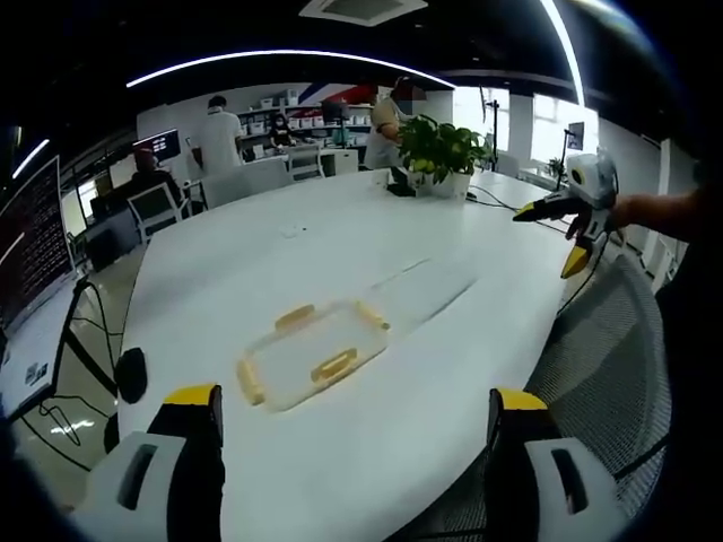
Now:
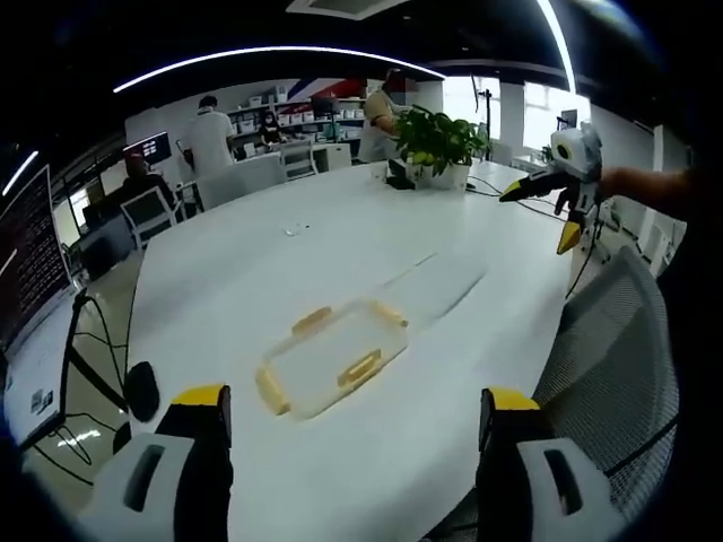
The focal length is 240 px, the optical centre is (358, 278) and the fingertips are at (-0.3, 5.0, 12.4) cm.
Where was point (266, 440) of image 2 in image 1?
[239, 429]
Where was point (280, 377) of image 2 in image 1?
[260, 369]
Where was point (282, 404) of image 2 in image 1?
[256, 395]
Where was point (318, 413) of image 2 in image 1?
[291, 407]
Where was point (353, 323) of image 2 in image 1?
[335, 322]
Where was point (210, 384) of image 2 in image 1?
[201, 383]
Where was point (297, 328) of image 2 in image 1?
[280, 323]
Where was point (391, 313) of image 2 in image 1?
[373, 315]
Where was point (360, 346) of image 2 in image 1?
[339, 344]
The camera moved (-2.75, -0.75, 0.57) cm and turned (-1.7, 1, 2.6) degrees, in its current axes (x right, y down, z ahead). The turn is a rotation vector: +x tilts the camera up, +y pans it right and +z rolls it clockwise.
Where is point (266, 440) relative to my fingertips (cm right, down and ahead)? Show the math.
Match in image 1: (239, 429)
Lens distortion: too large to triangulate
Depth by eye: about 19.5 cm
Right of the camera: about -9.7 cm
Down from the camera: about 17.0 cm
Offset = (right, down, depth) - fingertips = (-9.7, 17.0, 19.5) - (-0.3, 5.0, 12.4) = (-9.4, 12.0, 7.1) cm
Between the fingers? no
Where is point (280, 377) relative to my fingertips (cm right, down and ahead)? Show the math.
Match in image 1: (260, 369)
Lens distortion: too large to triangulate
Depth by eye: about 26.3 cm
Right of the camera: about -9.5 cm
Down from the camera: about 12.0 cm
Offset = (right, down, depth) - fingertips = (-9.5, 12.0, 26.3) - (-0.3, 5.0, 12.4) = (-9.2, 7.0, 13.9) cm
Between the fingers? no
